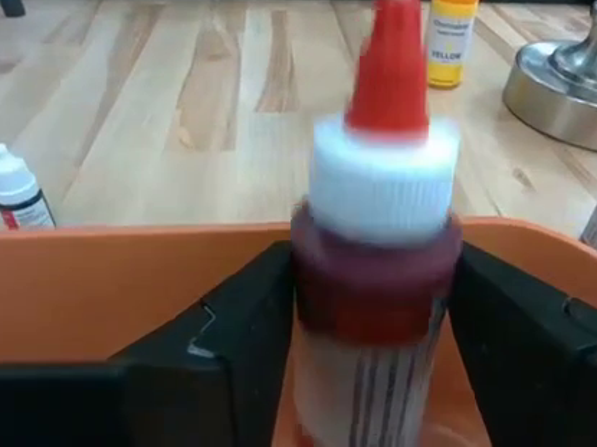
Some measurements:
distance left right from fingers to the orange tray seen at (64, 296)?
Left by 7.7 cm.
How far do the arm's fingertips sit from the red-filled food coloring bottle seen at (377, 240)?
Approximately 2.7 cm.
